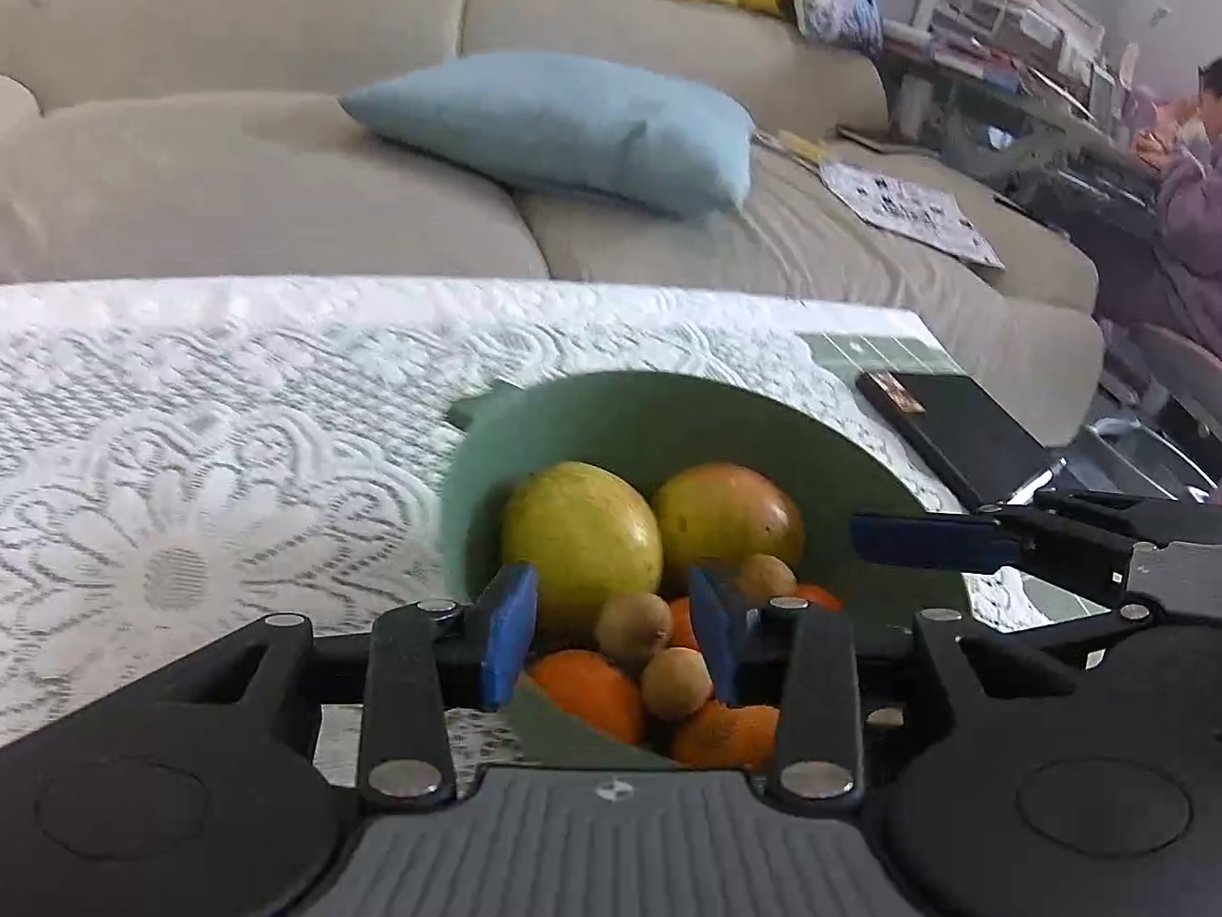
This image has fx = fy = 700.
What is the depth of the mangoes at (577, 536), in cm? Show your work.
Actual size ~ 5.5 cm
Endpoints: (540, 470), (612, 598)
Apparent size = sqrt((612 - 540)**2 + (598 - 470)**2) = 147 px
Depth = focal length * actual size / apparent size = 700 * 5.5 / 147 = 26.2 cm
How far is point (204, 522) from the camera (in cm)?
27.4
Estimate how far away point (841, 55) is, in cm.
134.1
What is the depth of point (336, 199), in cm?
59.0
